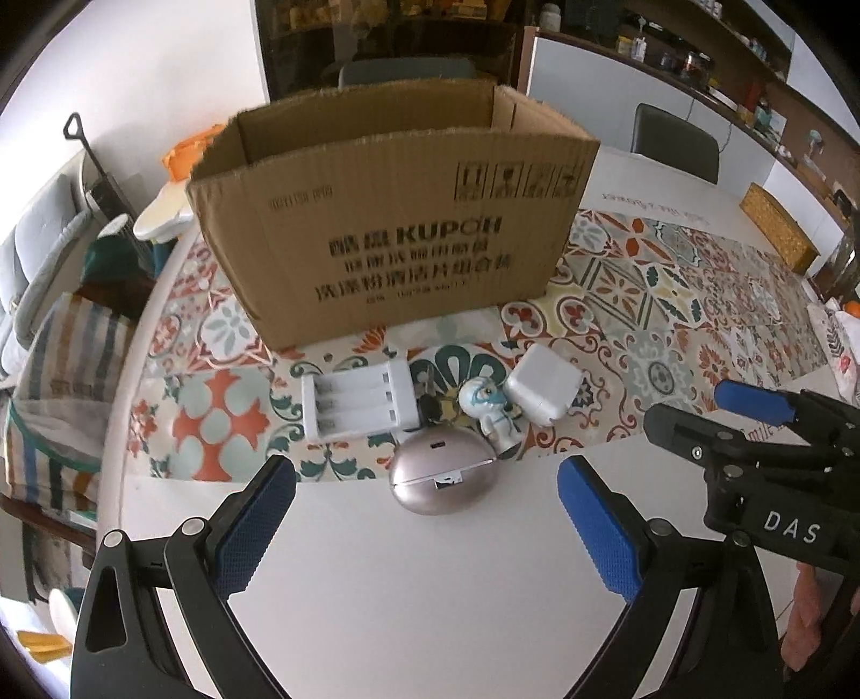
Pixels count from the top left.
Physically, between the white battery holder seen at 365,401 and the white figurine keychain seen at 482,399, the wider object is the white battery holder.
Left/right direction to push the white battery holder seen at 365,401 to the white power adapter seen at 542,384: right.
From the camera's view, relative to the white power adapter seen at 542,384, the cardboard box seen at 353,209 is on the left.
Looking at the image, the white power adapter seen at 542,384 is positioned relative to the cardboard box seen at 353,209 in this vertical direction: down.
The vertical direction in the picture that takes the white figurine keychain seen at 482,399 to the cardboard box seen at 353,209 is up.
